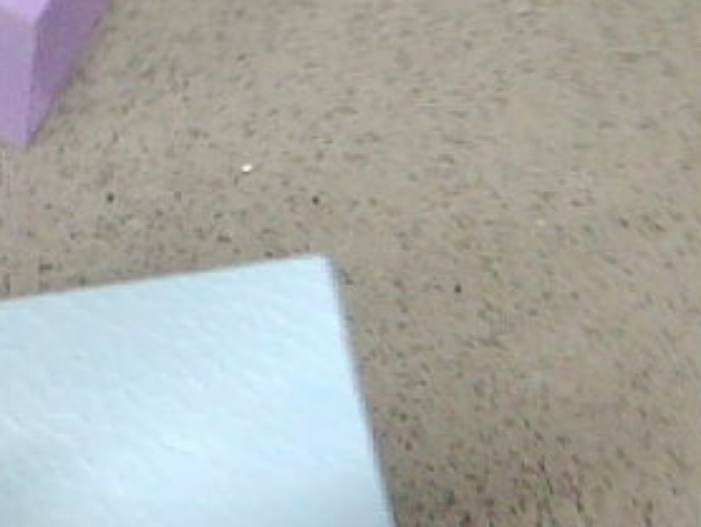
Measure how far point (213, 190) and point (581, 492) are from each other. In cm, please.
Around 12.7 cm
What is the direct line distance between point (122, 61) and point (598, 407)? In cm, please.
Around 16.0 cm
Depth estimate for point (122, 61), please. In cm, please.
Around 33.7 cm
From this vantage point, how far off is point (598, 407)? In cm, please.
Around 33.7 cm
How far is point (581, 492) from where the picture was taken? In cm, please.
Around 32.6 cm
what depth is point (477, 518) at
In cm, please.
Around 31.5 cm
